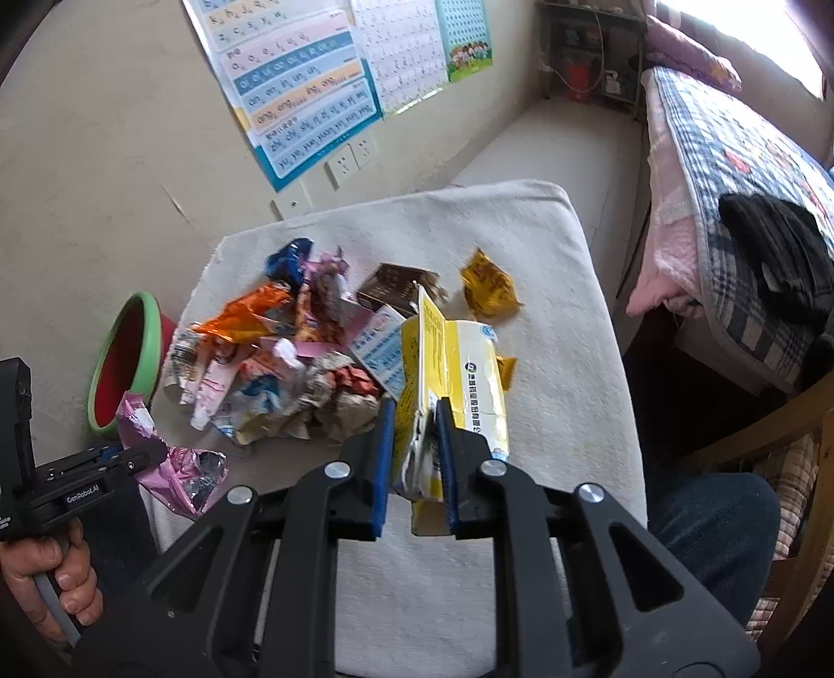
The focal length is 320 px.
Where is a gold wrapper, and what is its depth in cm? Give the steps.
Position in the image: (488, 285)
Edge pixels: (463, 295), (511, 276)
Size in pixels = sqrt((511 - 463)^2 + (295 - 276)^2) = 52 px
Real size ≈ 4.6 cm
Distance from the camera = focal length * real size / size in pixels = 320 * 4.6 / 52 = 28.3 cm
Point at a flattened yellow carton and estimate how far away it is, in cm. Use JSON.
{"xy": [459, 360], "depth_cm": 15.1}
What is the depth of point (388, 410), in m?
0.108
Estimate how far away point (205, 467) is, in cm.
16.2
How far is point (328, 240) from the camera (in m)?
0.400
